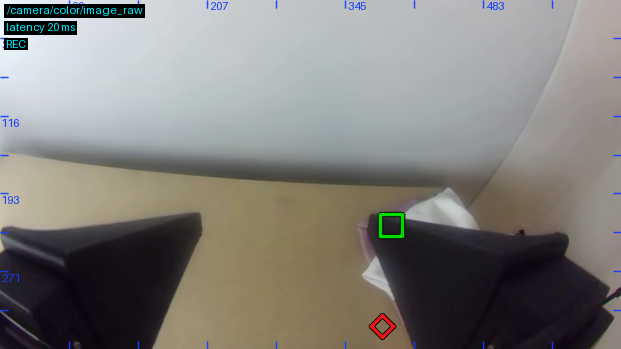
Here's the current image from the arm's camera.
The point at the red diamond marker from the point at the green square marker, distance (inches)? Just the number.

12.5

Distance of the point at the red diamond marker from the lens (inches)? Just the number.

13.0

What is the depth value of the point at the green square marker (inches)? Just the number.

3.7

